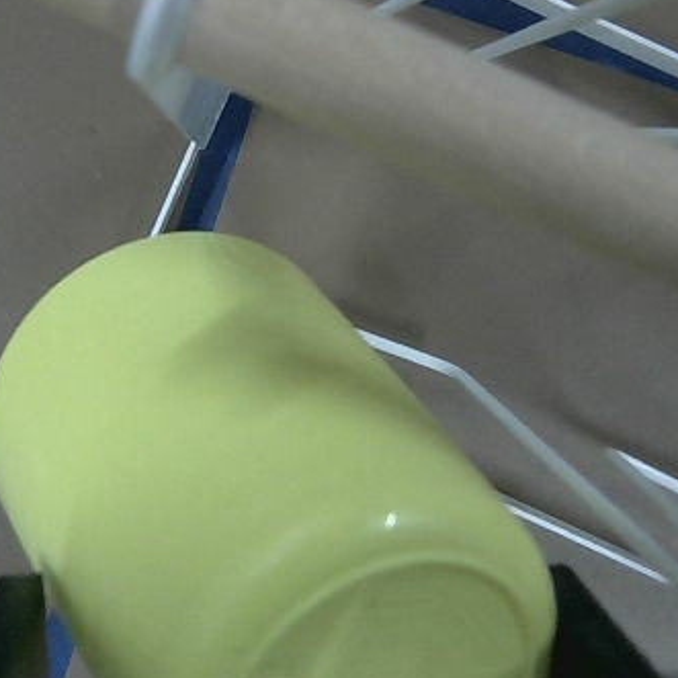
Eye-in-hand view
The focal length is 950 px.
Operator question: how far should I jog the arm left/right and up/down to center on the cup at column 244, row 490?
0.7 cm left, then 3.5 cm up
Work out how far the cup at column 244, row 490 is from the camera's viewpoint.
around 11.6 cm
